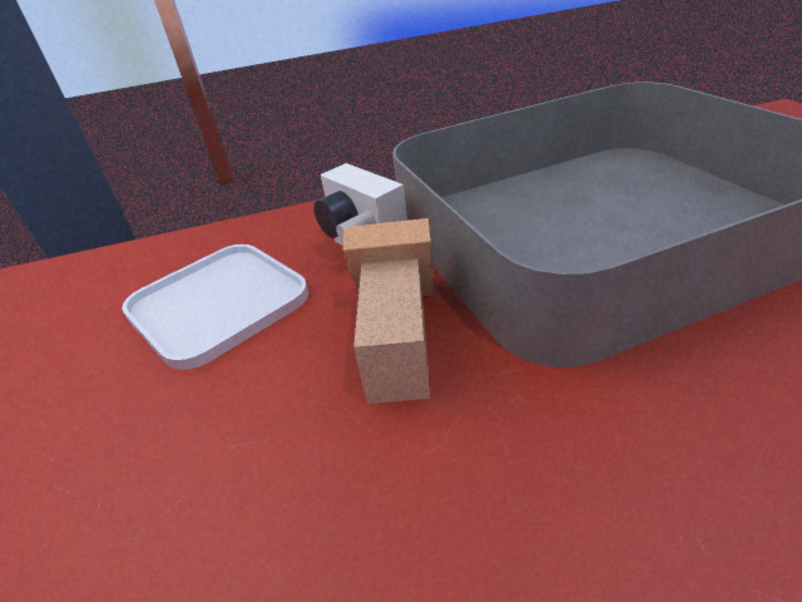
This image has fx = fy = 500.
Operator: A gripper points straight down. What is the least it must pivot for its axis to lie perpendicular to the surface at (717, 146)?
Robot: 90°
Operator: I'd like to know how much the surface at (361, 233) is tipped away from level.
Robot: 21°
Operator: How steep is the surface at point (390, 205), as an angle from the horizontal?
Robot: 90°
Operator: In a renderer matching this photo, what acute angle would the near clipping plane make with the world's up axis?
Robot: 38°
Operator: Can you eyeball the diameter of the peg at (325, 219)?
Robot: 0.036 m
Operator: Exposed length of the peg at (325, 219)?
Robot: 0.023 m
